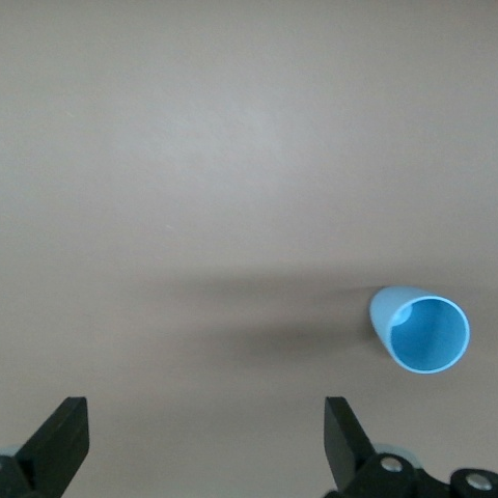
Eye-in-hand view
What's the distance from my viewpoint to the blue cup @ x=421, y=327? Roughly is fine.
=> The blue cup @ x=421, y=327 sits about 0.46 meters away.
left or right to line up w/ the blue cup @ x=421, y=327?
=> right
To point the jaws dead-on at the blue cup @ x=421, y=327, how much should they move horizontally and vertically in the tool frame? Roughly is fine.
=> Move 0.23 meters right and 0.05 meters down.
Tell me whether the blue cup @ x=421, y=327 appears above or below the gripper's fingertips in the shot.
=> In the shot, the blue cup @ x=421, y=327 is above the gripper's fingertips.
